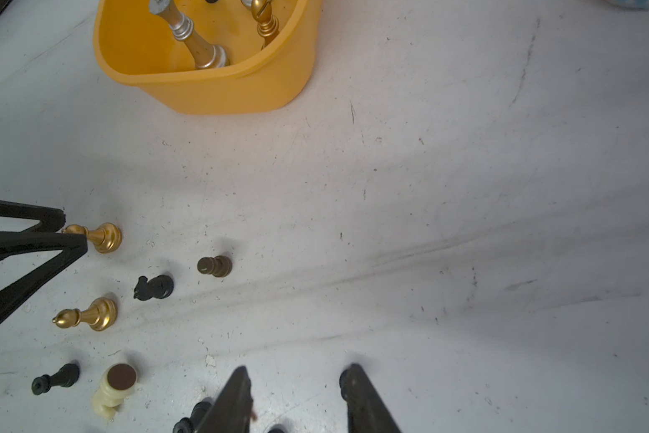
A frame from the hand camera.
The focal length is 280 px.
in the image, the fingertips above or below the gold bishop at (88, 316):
below
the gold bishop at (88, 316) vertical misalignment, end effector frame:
7.3 centimeters down
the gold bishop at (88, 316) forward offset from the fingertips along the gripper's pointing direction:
10.3 centimeters
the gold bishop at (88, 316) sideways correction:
16.5 centimeters left
